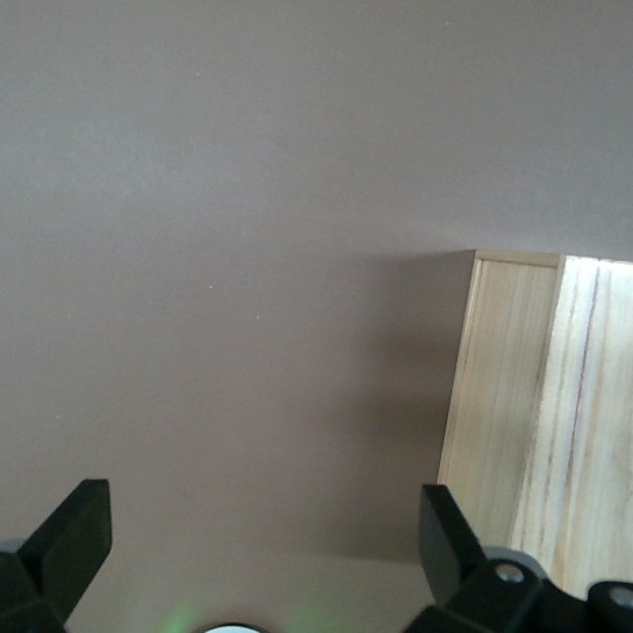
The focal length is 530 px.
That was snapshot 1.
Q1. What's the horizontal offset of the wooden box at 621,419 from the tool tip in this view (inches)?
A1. 11.0 inches to the right

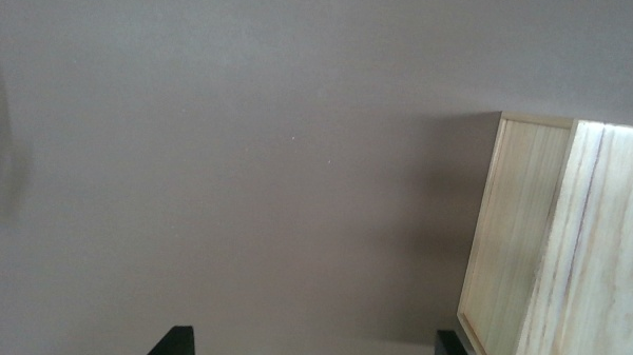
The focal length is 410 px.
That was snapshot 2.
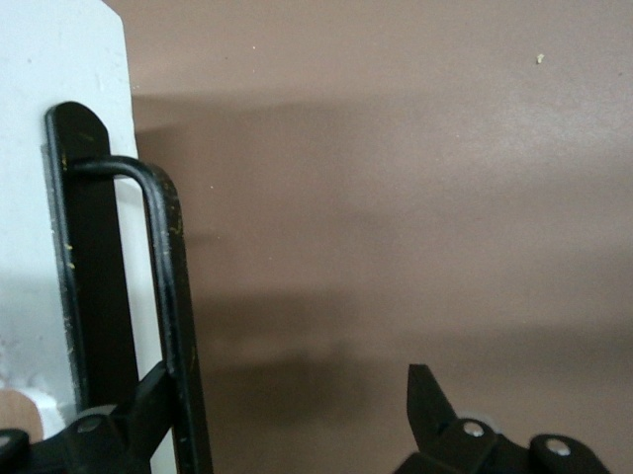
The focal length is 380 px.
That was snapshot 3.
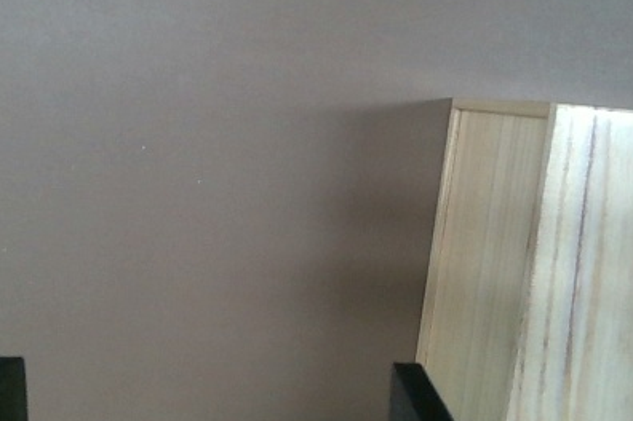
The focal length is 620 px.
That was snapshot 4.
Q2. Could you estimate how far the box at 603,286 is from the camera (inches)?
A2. 17.1 inches

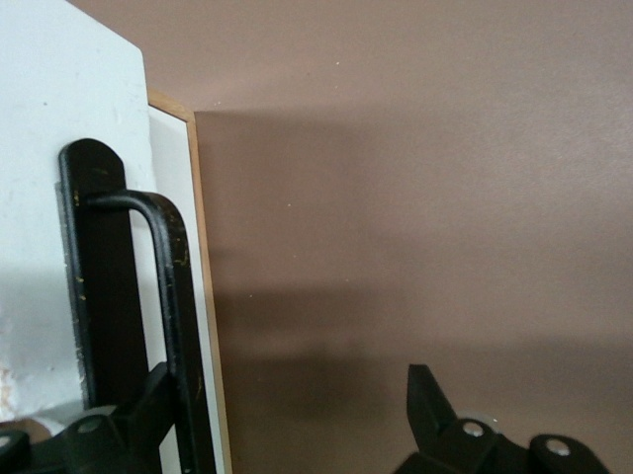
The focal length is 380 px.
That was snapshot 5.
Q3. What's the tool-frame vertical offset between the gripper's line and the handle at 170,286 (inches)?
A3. 1.9 inches up

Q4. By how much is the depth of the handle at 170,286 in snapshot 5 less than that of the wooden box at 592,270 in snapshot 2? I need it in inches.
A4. 12.5 inches

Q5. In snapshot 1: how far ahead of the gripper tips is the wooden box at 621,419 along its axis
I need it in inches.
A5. 10.6 inches

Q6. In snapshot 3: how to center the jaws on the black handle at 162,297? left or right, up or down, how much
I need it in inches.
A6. 1.8 inches to the left; 1.8 inches up

